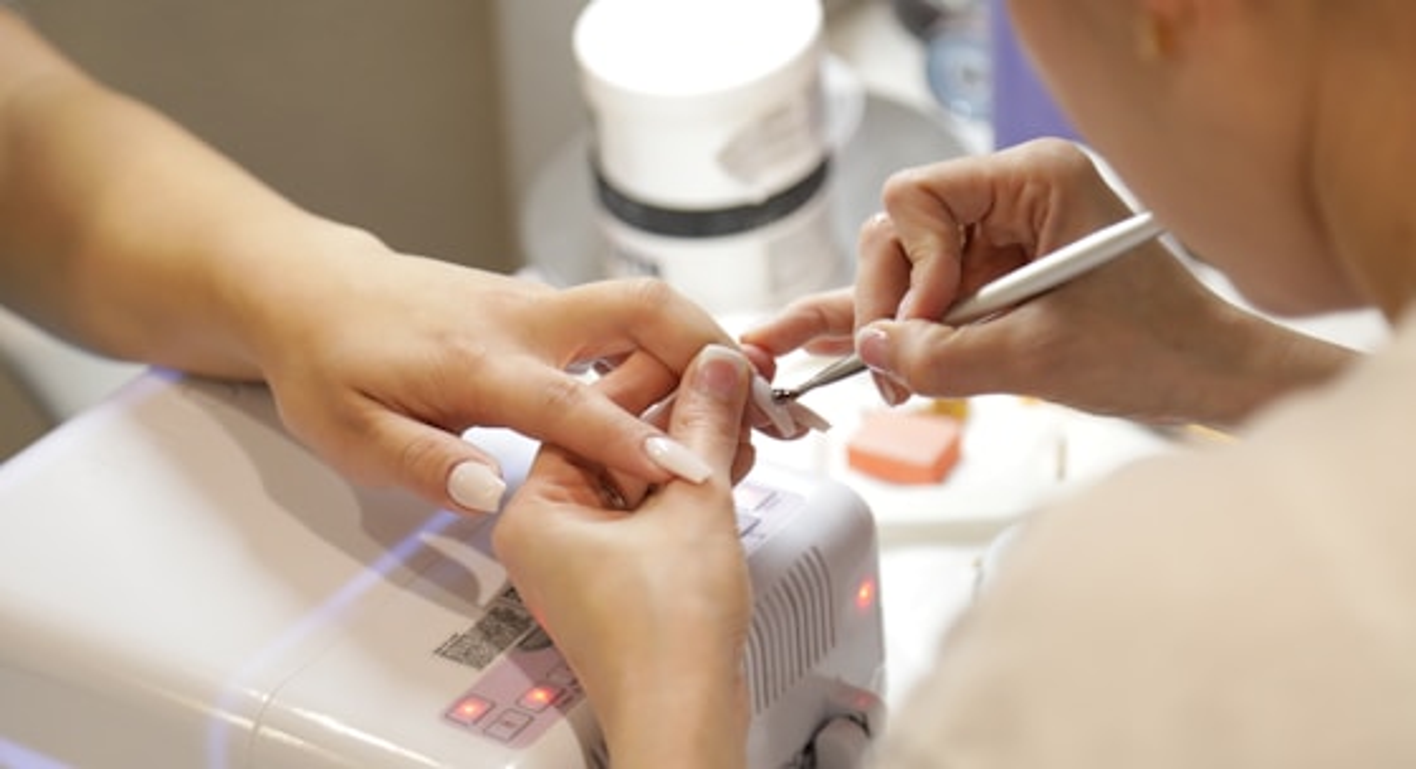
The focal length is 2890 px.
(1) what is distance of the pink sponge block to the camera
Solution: ~940 millimeters
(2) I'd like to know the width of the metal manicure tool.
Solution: ~8 millimeters
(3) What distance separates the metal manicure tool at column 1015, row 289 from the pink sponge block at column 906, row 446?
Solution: ~138 millimeters
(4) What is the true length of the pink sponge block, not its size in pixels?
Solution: ~36 millimeters
